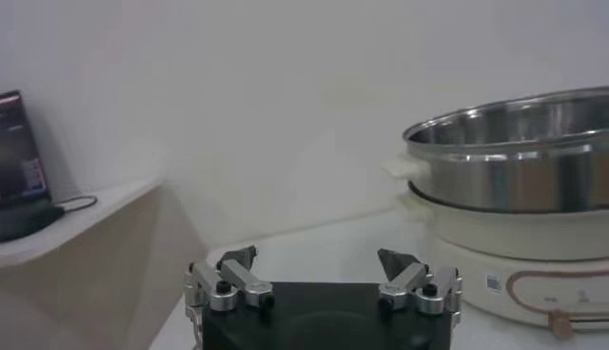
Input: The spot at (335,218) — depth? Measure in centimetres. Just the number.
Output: 74.1
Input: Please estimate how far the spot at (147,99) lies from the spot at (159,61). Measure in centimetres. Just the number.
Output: 8.7
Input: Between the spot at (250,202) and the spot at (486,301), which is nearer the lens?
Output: spot at (486,301)
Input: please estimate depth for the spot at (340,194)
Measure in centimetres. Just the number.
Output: 72.8
